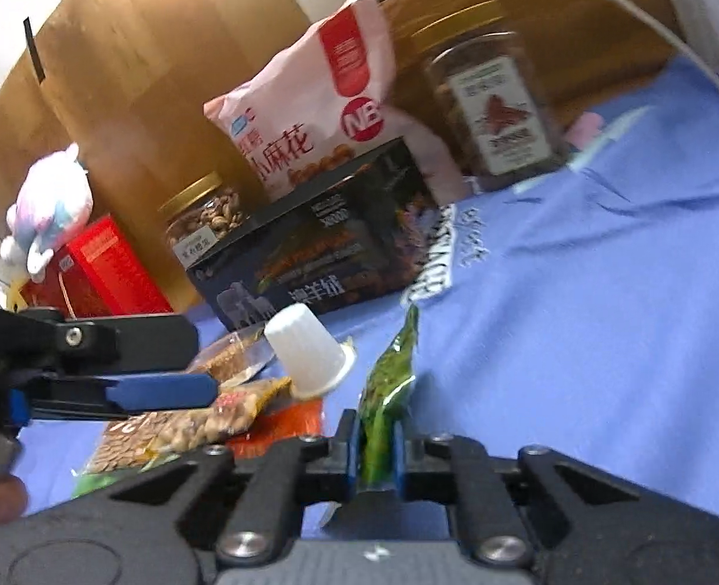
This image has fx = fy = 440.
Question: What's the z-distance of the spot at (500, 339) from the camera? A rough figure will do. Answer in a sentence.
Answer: The picture puts the spot at (500, 339) at a depth of 192 millimeters.

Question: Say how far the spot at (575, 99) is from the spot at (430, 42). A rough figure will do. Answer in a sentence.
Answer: The distance from the spot at (575, 99) to the spot at (430, 42) is 174 millimeters.

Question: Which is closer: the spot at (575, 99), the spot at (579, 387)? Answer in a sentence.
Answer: From the camera's viewpoint, the closer of the spot at (575, 99) and the spot at (579, 387) is the spot at (579, 387).

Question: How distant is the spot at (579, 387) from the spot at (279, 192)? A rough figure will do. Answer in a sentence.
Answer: The spot at (279, 192) and the spot at (579, 387) sit about 393 millimeters from each other.

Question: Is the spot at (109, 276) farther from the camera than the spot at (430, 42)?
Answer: Yes

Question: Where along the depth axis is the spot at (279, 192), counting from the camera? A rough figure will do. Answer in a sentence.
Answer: The spot at (279, 192) lies at roughly 467 millimeters from the camera.

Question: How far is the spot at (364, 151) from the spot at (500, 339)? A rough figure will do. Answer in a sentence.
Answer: The actual distance between the spot at (364, 151) and the spot at (500, 339) is close to 263 millimeters.

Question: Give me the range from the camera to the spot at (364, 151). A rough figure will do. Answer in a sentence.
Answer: From the lens, the spot at (364, 151) is about 397 millimeters away.

